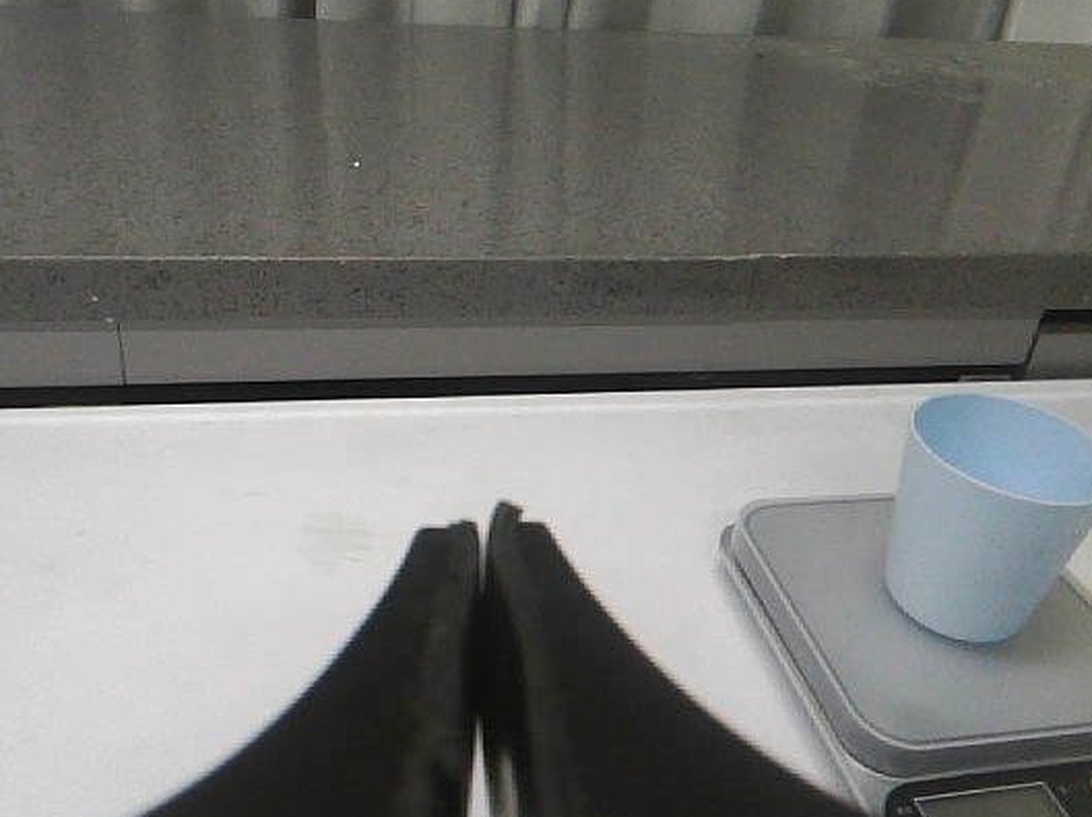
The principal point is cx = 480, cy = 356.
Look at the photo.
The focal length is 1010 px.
> In m, what is the displacement from the camera's optical center to the cup? Use the axes x right, y down, z forward.
[0.180, 0.070, 0.388]
